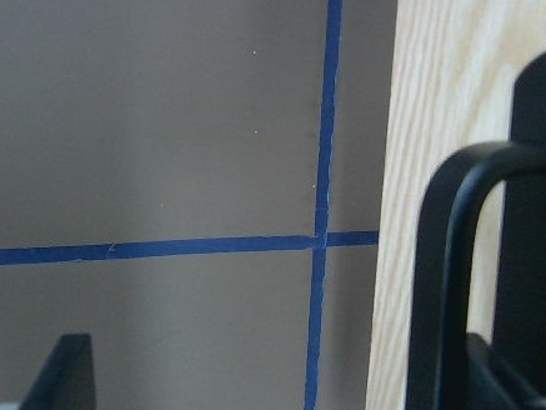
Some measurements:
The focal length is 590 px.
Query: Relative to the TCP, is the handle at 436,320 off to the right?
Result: yes
